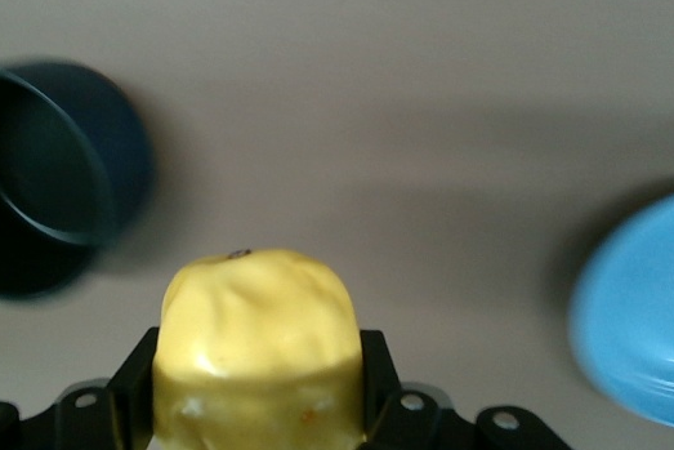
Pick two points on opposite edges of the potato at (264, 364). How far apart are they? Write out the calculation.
True span ~ 5.6 cm
Edges: (152, 364), (362, 364)
Apparent span = 362 - 152 = 210 px
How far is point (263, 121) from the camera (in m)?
0.370
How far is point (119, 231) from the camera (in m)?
0.340
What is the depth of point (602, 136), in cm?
33.4
